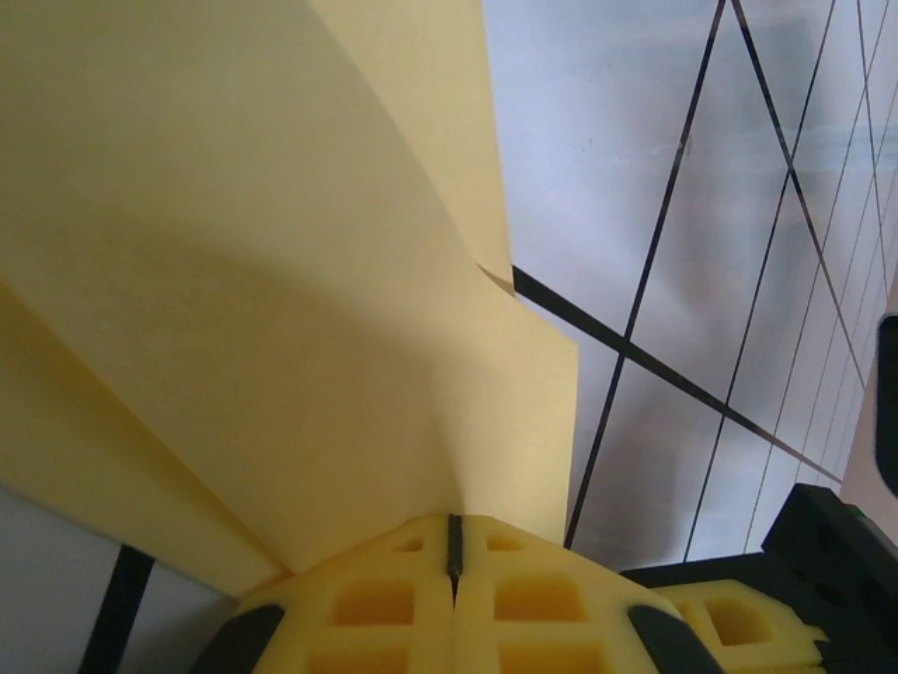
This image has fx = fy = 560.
How far should you strafe to line up with the yellow paper sheet at (76, 450)? Answer in millimeters. Answer in a sentence.

In the left-right direction, the yellow paper sheet at (76, 450) is displaced from the claw by 37 millimetres to the left.

How far do you have to raise or lower the gripper, in its own frame, to point straight at the yellow paper sheet at (76, 450)? Answer in millimeters. Answer in a sentence.

In the gripper frame, the vertical correction needed to align with the yellow paper sheet at (76, 450) is 40 millimetres up.

